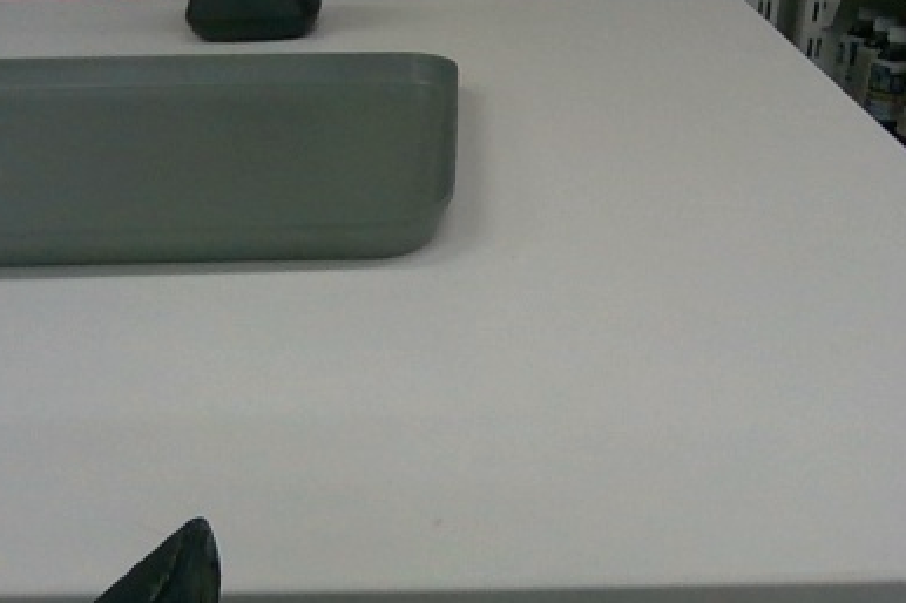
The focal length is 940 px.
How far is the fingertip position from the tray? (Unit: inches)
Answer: ~15.2 inches
